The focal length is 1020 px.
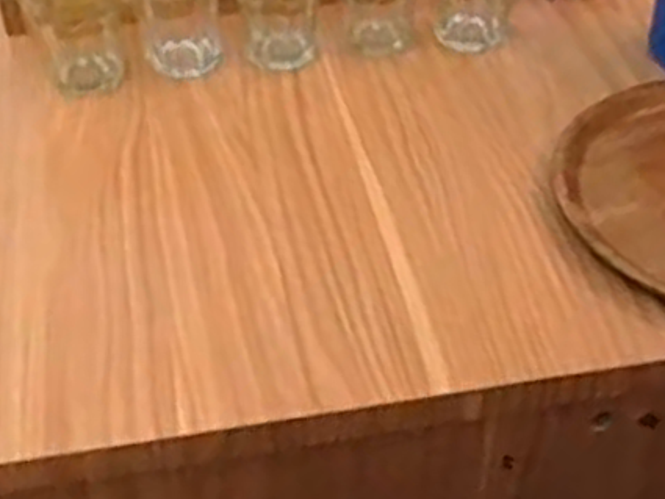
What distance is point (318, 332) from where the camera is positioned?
0.690m

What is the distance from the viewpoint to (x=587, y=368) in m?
0.657

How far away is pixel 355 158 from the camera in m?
0.825

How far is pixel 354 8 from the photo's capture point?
0.938 m

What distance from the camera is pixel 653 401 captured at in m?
0.689

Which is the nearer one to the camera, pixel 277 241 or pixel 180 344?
pixel 180 344

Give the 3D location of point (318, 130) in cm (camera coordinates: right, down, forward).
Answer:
(-1.1, -9.8, 85.5)

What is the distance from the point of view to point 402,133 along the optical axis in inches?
33.44

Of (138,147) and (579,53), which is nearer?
(138,147)

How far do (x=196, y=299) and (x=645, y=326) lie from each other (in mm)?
307

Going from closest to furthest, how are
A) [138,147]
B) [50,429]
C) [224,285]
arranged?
[50,429]
[224,285]
[138,147]

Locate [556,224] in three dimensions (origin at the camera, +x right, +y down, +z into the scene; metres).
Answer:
(0.163, -0.018, 0.744)

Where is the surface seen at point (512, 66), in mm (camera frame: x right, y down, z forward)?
(162, -164, 928)

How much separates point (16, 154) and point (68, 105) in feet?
0.238

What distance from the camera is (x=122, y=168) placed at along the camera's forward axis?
821 millimetres

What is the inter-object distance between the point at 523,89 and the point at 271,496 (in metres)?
0.425

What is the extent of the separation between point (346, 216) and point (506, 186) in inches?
5.04

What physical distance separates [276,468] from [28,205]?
11.25 inches

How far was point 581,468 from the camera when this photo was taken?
74.1 cm

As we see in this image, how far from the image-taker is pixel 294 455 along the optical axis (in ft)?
2.191

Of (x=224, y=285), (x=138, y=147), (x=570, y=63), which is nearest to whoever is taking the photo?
(x=224, y=285)

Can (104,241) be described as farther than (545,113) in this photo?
No

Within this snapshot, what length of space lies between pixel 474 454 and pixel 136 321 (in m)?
0.249
